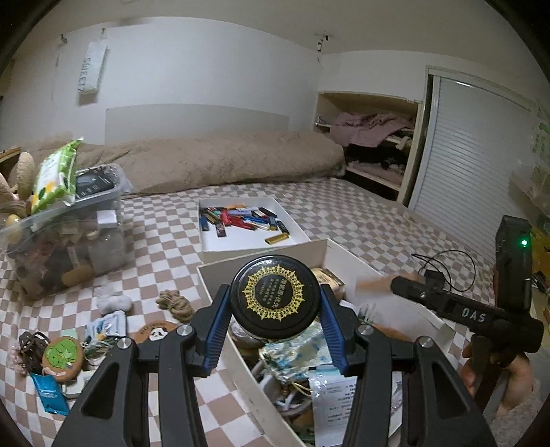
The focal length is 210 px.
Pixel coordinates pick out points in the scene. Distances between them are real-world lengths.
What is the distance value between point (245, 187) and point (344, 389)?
0.903m

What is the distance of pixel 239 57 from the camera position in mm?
908

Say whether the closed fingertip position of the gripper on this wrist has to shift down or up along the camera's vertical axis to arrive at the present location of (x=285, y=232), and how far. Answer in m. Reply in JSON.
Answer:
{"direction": "up", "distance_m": 0.045}

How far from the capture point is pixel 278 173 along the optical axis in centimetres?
101.0

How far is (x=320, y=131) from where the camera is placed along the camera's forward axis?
1463mm

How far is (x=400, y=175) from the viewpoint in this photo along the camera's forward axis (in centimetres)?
105.3

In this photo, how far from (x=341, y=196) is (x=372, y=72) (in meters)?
0.846

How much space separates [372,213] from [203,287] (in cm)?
83.1

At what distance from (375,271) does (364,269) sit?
24 mm

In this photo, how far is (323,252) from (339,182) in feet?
2.937

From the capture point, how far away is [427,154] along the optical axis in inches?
32.12

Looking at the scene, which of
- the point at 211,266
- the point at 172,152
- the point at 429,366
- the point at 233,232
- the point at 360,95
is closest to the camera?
the point at 429,366

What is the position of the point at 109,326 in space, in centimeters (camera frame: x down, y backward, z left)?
(14.7, -24.3, 26.4)

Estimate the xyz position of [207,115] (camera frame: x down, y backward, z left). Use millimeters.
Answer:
(-687, -1017, 373)

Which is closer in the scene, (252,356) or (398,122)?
(252,356)

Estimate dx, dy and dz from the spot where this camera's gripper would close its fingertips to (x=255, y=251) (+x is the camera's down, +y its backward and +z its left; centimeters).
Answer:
(0.1, -33.9, 3.9)

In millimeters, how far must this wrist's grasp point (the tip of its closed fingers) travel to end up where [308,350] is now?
138

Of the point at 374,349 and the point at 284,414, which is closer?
the point at 374,349

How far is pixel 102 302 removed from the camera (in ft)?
0.889

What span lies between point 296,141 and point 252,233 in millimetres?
828

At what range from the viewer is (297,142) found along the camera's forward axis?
118.7cm

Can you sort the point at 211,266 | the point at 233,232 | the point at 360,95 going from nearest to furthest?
the point at 211,266
the point at 233,232
the point at 360,95

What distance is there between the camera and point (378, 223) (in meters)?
0.787

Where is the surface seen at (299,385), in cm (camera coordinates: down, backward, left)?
(15.9, -18.2, -2.8)

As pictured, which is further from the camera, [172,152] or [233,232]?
[172,152]

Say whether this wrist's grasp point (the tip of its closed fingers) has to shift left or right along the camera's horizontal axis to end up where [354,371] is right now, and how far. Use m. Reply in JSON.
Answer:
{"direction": "right", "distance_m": 0.030}

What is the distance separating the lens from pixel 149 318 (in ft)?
1.008
